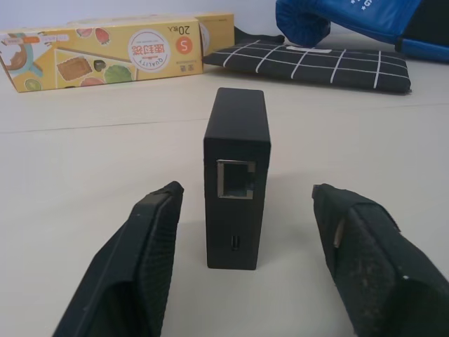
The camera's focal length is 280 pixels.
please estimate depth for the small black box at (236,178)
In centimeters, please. Depth: 8.8 cm.
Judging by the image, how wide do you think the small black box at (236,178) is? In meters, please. Around 0.020 m, I'd say.
